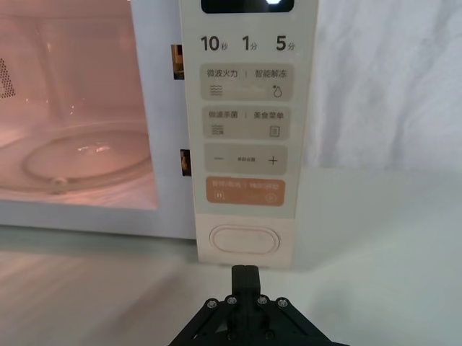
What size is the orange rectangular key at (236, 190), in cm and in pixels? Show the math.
True span ≈ 5.9 cm
Opposite edges: (206, 189), (285, 193)
Span in the image = √((285 − 206)² + (193 − 189)²) = 79 px
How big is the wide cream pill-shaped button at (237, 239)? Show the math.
True span ≈ 5.7 cm
Opposite edges: (209, 238), (278, 241)
Span in the image = √((278 − 209)² + (241 − 238)²) = 69 px
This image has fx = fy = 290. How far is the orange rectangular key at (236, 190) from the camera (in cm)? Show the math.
Distance = focal length × true span ÷ span in the image = 290 × 5.9 ÷ 79 = 21.7 cm
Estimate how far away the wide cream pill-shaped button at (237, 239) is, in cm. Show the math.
Distance = focal length × true span ÷ span in the image = 290 × 5.7 ÷ 69 = 24.0 cm
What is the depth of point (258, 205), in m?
0.218
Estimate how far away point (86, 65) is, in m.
0.485
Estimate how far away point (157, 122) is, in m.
0.199
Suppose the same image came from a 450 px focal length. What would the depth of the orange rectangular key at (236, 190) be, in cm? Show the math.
Distance = focal length × true span ÷ span in the image = 450 × 5.9 ÷ 79 = 33.6 cm
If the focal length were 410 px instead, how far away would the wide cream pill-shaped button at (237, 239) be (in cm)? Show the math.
Distance = focal length × true span ÷ span in the image = 410 × 5.7 ÷ 69 = 33.9 cm
